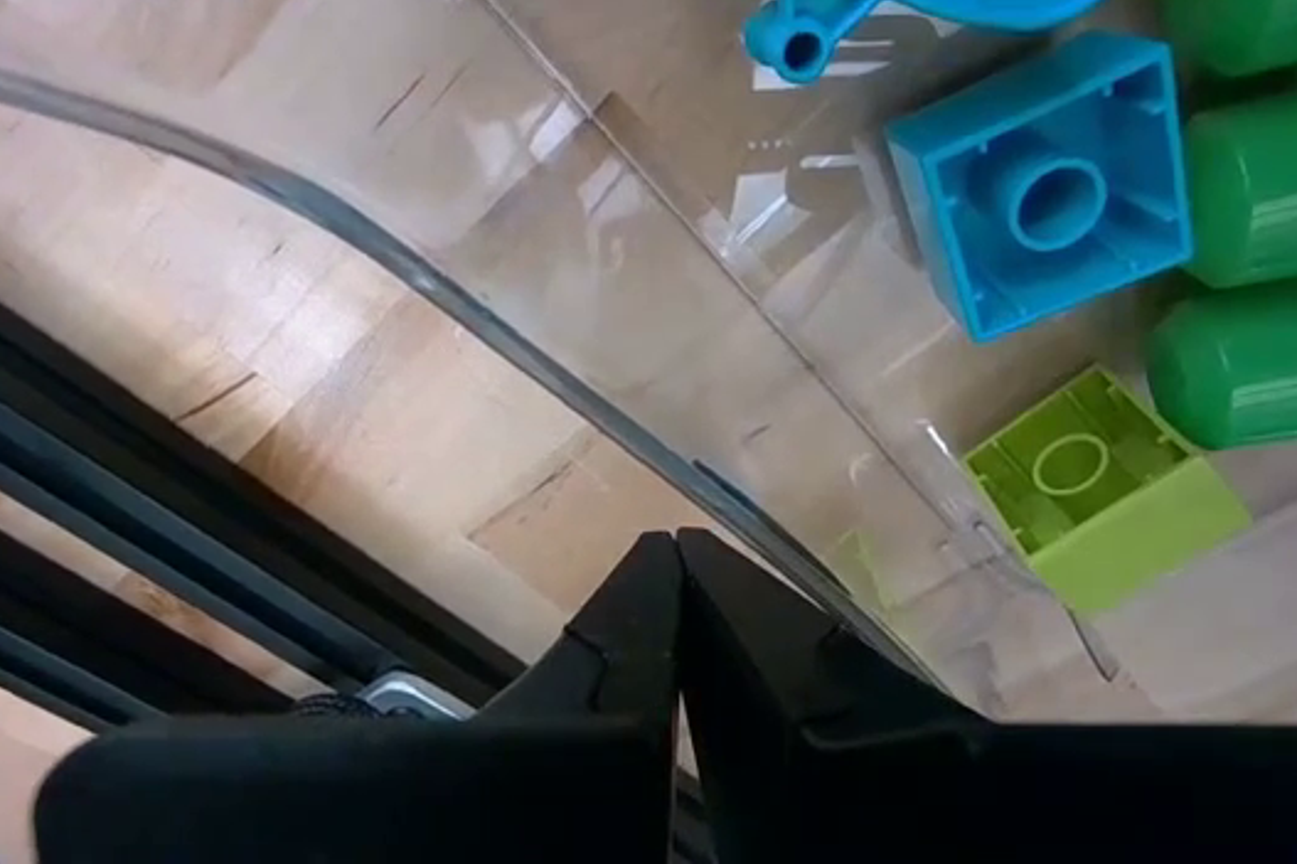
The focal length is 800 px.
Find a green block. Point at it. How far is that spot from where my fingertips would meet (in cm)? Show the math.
Where the fingertips would meet: pixel (682, 567), depth ~ 11.0 cm
Green block: pixel (1113, 503), depth ~ 13.9 cm
Forward = object depth - fingertip depth = 13.9 - 11.0 = 2.9 cm
Right of the fingertips ~ 7.9 cm
Down from the fingertips ~ -0.6 cm
Straight-line distance = sqrt(forward**2 + right**2 + down**2) = sqrt(2.9**2 + 7.9**2 + (-0.6)**2) = 8.4 cm
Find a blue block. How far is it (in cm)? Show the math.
Pixel: (1037, 161)
Edge pixels: (1011, 68), (1101, 295)
Apparent span = sqrt((1101 - 1011)**2 + (295 - 68)**2) = 244 px
True span ~ 3.7 cm
Depth = focal length * true span / apparent span = 800 * 3.7 / 244 = 12.1 cm
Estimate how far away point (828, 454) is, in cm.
16.2
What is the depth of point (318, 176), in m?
0.131
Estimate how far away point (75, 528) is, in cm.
16.6
